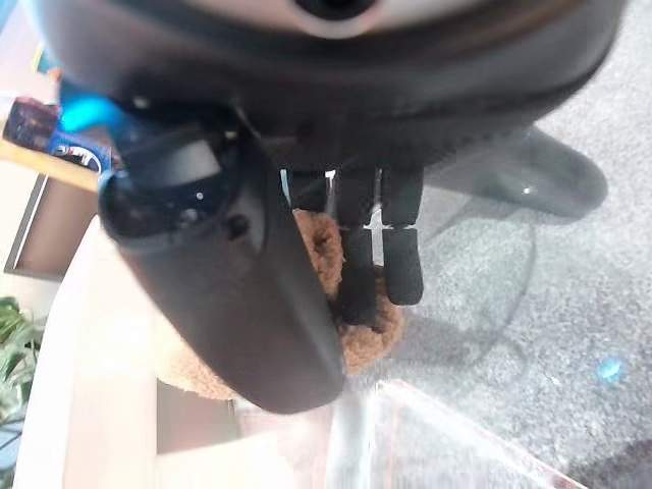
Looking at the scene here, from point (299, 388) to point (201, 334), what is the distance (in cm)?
3.3

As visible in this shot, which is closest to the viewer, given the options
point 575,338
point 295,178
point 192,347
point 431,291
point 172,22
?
point 172,22

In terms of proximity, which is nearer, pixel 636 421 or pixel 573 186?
pixel 636 421

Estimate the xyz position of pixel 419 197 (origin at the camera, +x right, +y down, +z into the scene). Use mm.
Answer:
(33, -20, 107)

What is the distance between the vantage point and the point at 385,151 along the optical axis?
6.6cm

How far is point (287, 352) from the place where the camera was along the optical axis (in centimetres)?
7.5

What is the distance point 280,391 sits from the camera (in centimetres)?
8.3

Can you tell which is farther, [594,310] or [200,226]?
[594,310]

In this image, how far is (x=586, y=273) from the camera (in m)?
0.36

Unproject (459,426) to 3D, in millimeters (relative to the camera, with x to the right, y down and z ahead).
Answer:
(182, 229, 410)

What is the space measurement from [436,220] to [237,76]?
0.53 m

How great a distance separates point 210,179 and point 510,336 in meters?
0.45

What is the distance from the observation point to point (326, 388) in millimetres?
87

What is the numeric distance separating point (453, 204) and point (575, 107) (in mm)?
202

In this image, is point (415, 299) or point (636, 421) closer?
point (415, 299)

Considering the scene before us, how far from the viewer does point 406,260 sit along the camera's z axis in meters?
0.11

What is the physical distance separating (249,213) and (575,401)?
44.2cm

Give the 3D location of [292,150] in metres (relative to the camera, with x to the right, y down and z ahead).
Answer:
(-0.006, -0.021, 0.062)

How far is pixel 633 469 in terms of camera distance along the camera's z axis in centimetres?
29.2

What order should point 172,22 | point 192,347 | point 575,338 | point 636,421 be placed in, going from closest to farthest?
point 172,22 < point 192,347 < point 636,421 < point 575,338

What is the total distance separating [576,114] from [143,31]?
1.834 feet

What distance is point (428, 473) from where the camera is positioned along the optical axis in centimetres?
41.6

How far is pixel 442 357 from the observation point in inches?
17.94
